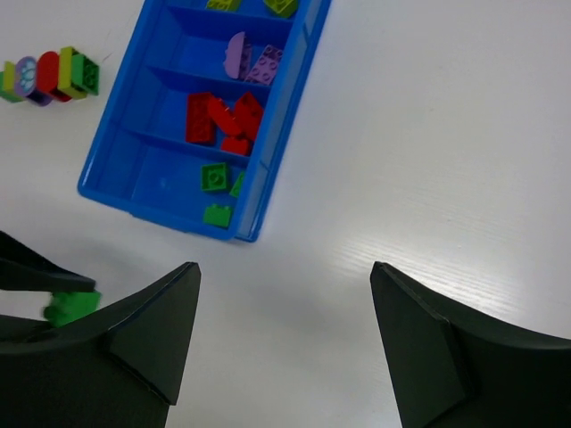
Which way would a fan aimed from the red lego at <201, 129> at the green lego at <68, 307> push the air, right or left as seen by the camera?
=> left
If this image were projected onto a see-through screen, is the green lego at <68, 307> on the right or left for viewers on the projector's side?
=> left
If the small green brick at <215, 174> were perfectly sharp in this shot, would any blur on the green lego at <68, 307> come from it being in front of the focus or behind the focus?
=> in front of the focus
